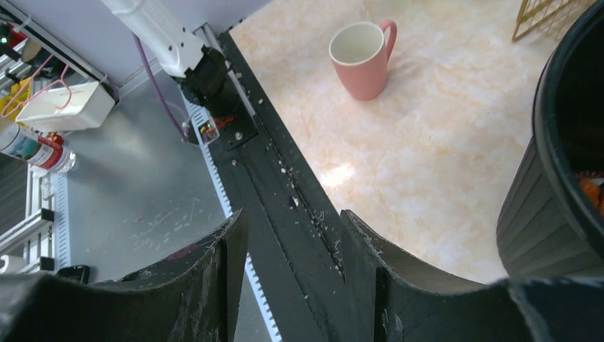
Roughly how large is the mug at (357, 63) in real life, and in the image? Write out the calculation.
Physical size ≈ 10.9 cm
Endpoints: (350, 94), (367, 22)
Size in the image = √((367 - 350)² + (94 - 22)²) = 74 px
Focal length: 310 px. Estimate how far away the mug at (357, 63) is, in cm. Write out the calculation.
Depth = focal length × physical size / size in the image = 310 × 10.9 / 74 = 45.7 cm
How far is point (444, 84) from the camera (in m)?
0.488
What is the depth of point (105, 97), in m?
0.737
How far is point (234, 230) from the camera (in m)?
0.114
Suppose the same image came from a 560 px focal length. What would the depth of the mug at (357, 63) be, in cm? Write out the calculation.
Depth = focal length × physical size / size in the image = 560 × 10.9 / 74 = 82.5 cm
